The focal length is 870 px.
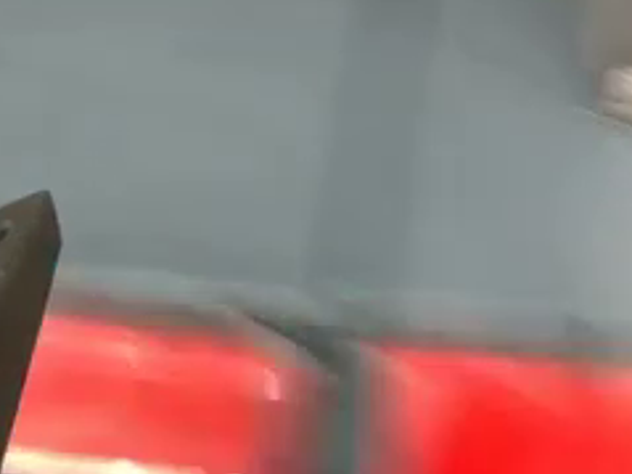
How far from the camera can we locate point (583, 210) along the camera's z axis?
0.20m

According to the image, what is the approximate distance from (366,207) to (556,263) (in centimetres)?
4.4

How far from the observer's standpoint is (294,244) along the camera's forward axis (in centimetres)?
19.3

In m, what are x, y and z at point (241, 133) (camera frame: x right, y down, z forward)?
(-0.018, -0.025, 0.211)

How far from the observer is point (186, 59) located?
0.744 ft

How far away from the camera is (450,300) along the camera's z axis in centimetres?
18.7

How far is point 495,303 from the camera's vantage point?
18.7 centimetres

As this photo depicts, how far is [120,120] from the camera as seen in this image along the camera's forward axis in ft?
0.70

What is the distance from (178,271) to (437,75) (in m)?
0.09

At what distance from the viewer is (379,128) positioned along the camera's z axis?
21.1 centimetres

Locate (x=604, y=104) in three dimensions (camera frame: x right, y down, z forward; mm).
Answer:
(72, -33, 214)

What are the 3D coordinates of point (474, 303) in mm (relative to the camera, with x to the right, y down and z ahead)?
(34, 14, 186)

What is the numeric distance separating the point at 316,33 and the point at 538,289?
0.09 m

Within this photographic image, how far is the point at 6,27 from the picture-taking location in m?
0.24

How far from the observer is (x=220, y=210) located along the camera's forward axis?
19.9cm
